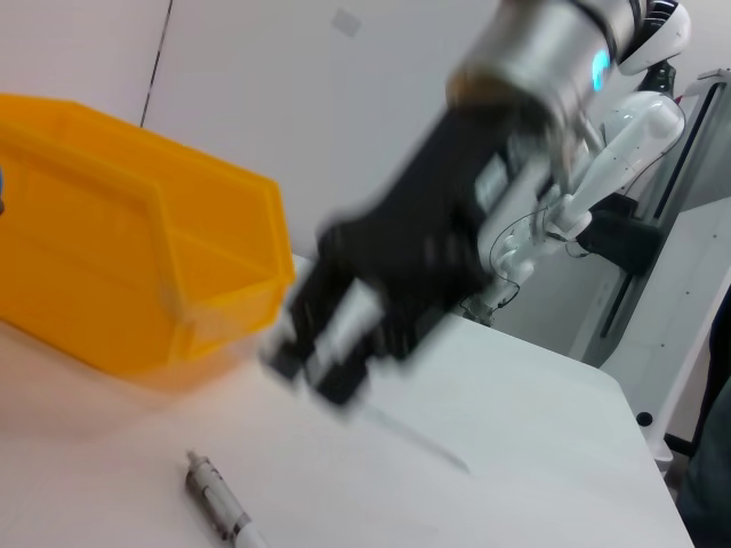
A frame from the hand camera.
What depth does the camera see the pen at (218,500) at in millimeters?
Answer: The depth is 308 mm.
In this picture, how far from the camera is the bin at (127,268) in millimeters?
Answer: Close to 373 mm.
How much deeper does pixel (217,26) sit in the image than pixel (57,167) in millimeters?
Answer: It's 409 mm deeper.
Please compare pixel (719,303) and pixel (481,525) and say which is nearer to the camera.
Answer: Looks like pixel (481,525).
